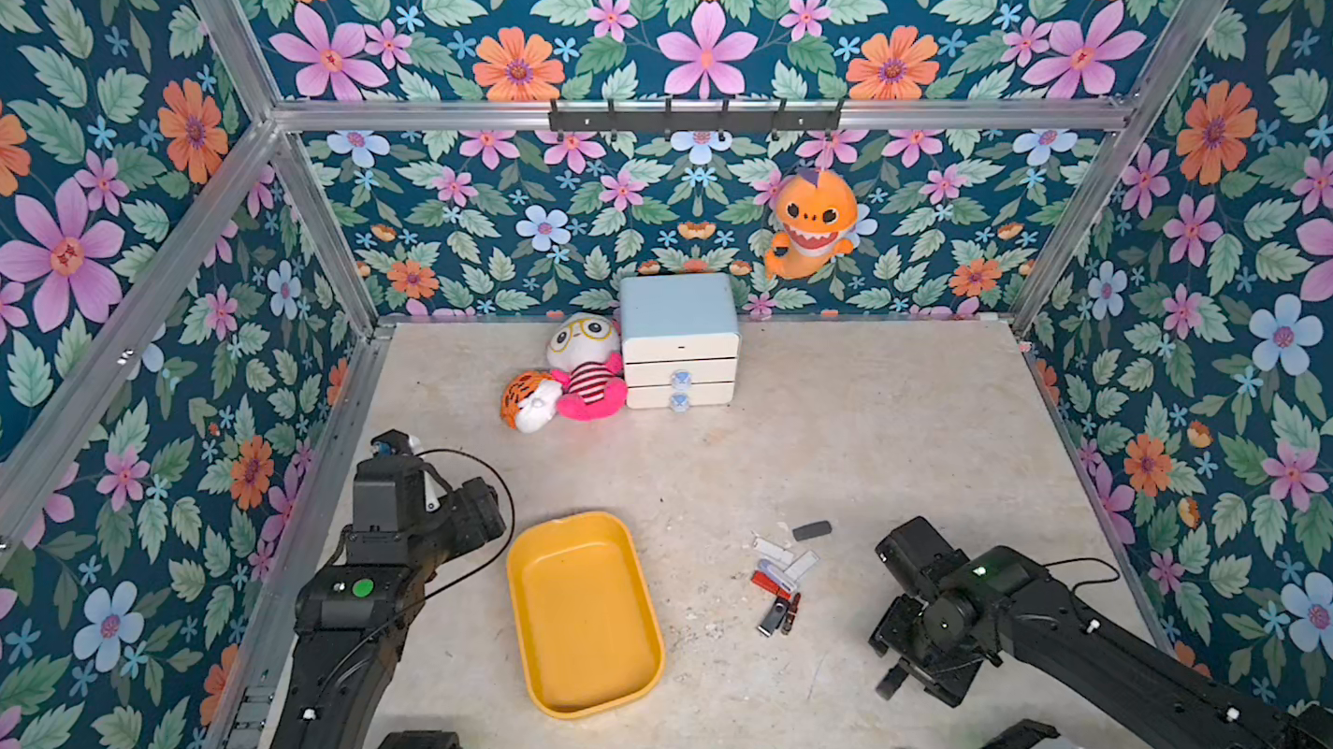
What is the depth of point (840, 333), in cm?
122.2
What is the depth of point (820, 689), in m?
0.84
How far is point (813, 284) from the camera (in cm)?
121.3
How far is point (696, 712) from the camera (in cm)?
82.2
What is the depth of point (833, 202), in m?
0.98
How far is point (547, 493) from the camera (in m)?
1.02
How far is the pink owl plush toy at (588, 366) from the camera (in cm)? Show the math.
True span ≈ 18.5 cm
Opposite edges: (577, 311), (598, 421)
Span in pixels = √((598 - 577)² + (421 - 311)²) = 112 px
Focal length ≈ 690 px
Distance = focal length × true span / span in pixels = 690 × 18.5 / 112 = 114.0 cm
